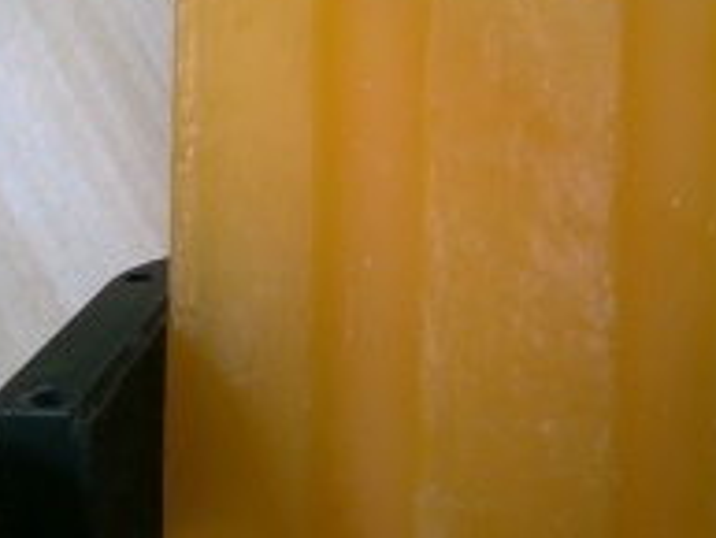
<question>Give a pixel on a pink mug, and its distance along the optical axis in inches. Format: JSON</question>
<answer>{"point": null, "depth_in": null}</answer>
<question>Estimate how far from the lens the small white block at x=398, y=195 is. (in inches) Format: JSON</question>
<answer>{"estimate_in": null}</answer>
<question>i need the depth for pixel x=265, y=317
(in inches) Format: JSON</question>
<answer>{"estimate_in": 3.1}</answer>
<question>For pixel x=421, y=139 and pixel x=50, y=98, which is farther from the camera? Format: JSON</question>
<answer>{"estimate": "pixel x=50, y=98"}</answer>
